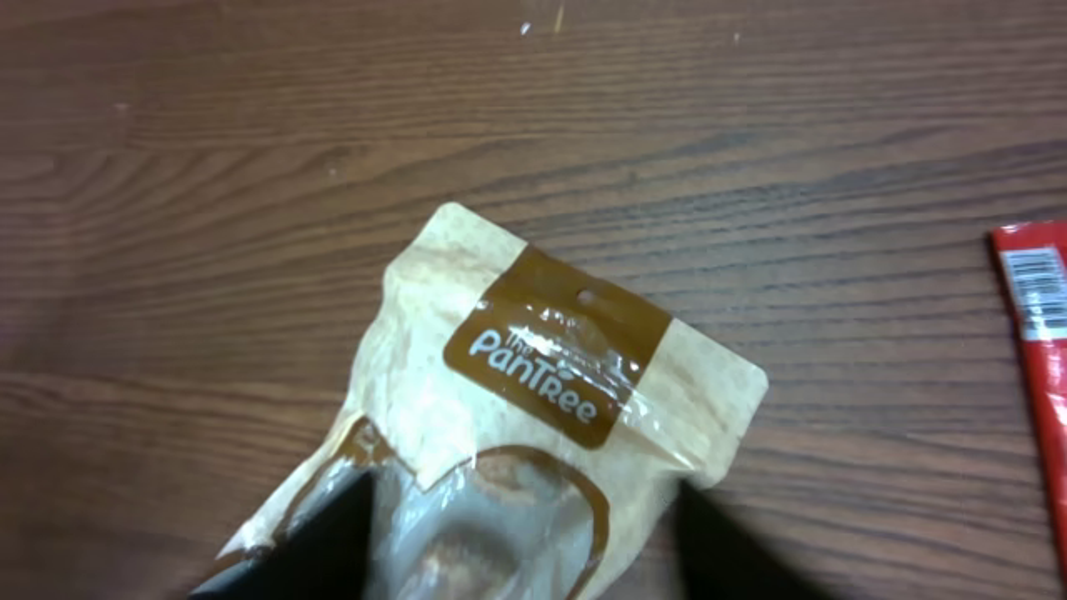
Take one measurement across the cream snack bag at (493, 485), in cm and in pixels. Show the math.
Real size ≈ 13.3 cm
Endpoints: (347, 400), (627, 564)
Apparent size = √((627 - 347)² + (564 - 400)²) = 324 px
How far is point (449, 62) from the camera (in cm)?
26.1
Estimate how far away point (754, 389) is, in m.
0.202
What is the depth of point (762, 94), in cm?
22.6
